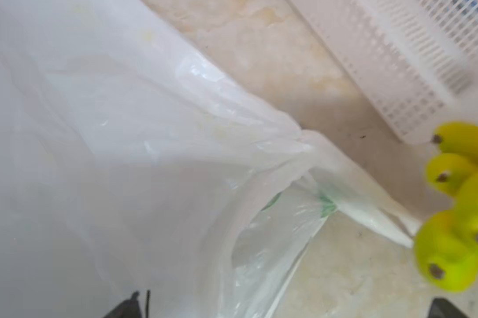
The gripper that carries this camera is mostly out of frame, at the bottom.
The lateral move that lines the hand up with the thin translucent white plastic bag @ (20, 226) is 19.1cm to the left.
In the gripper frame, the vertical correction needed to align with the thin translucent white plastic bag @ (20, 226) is 5.8cm down.
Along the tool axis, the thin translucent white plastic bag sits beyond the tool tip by 10.7cm.
